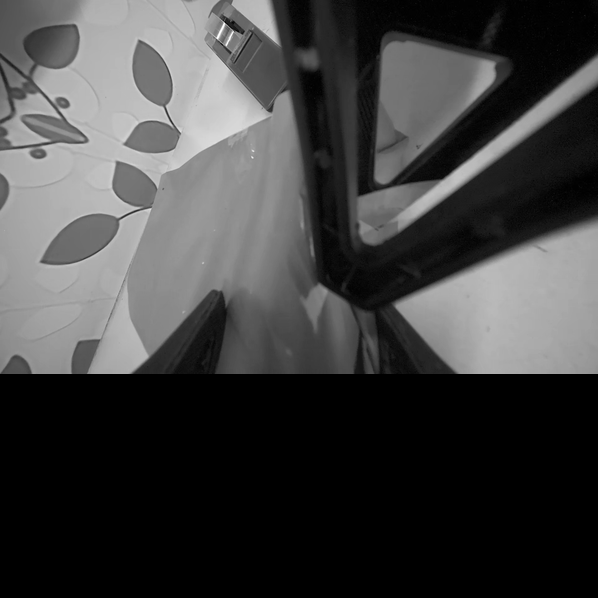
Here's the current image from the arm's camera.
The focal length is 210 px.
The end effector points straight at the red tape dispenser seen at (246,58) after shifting 5.0 centimetres left and 10.2 centimetres up.
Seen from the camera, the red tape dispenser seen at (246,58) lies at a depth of 21.2 centimetres.
